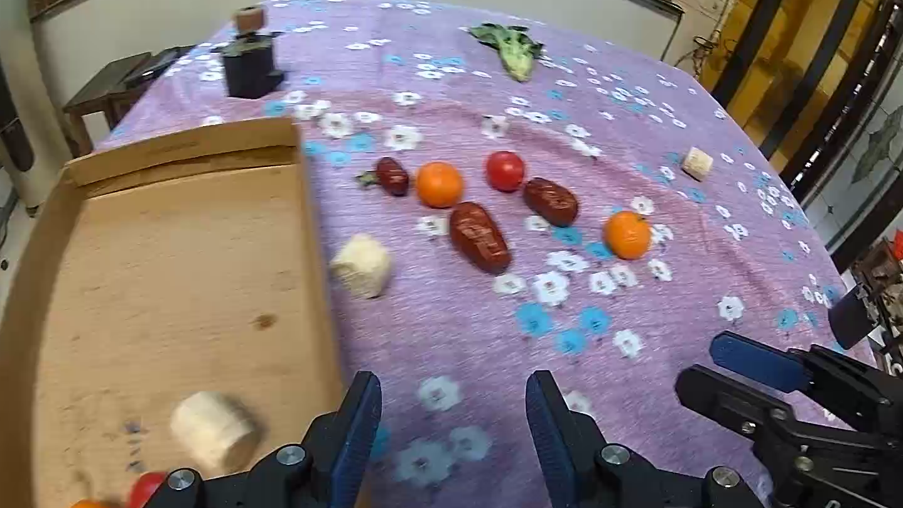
For grasp planning: is the width of the red tomato at x=504, y=167 less than 0.6 inches? Reply YES or NO. Answer: NO
With the red tomato at x=504, y=167 as the reference, is the cardboard box at x=169, y=275 down or up on screen? Answer: down
Right or left? Which way must the orange at x=627, y=233 be moved for it to appear horizontally centred in the photo? Answer: left
Can you tell whether the orange at x=627, y=233 is farther from the camera or closer to it than the green vegetable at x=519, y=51? Answer: closer
In the wrist camera image, does the orange at x=627, y=233 need to be moved right or left to be at the cardboard box at x=169, y=275? Answer: left
